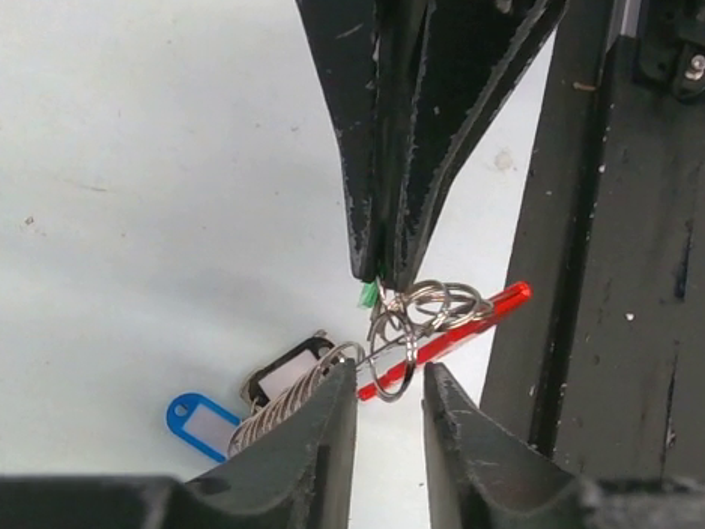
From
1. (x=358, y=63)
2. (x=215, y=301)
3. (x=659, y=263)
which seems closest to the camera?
(x=358, y=63)

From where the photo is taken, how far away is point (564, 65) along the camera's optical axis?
37.8 centimetres

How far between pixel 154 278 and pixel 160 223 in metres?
0.030

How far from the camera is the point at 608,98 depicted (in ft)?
1.187

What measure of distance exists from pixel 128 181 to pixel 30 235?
5.5 centimetres

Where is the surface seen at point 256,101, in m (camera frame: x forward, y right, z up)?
(0.342, -0.053, 0.091)

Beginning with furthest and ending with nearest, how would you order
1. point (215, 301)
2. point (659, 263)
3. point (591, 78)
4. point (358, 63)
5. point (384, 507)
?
1. point (591, 78)
2. point (659, 263)
3. point (215, 301)
4. point (384, 507)
5. point (358, 63)

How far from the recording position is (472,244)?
326 millimetres

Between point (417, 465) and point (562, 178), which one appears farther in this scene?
point (562, 178)

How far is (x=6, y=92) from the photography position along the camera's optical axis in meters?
0.332

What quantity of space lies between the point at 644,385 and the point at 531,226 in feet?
0.358

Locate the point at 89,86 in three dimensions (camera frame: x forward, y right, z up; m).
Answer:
(0.337, -0.143, 0.096)

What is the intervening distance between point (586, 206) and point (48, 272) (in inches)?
11.63

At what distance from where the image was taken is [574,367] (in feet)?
1.004

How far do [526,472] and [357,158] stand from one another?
6.6 cm

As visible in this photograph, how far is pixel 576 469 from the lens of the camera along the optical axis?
0.947ft

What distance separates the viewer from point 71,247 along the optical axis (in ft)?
1.014

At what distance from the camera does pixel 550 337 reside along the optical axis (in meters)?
0.320

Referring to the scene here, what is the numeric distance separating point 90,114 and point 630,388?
0.327 m

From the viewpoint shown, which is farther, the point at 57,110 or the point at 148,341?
the point at 57,110

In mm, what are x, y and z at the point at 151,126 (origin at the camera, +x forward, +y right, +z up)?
(332, -109, 74)

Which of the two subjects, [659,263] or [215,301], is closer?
[215,301]

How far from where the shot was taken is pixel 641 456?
291mm
